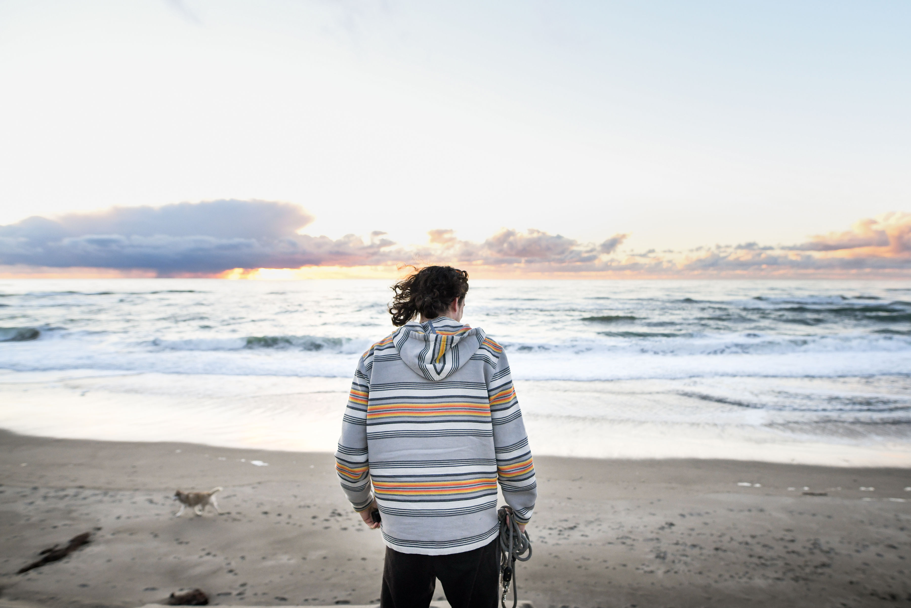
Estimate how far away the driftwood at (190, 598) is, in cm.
263.1
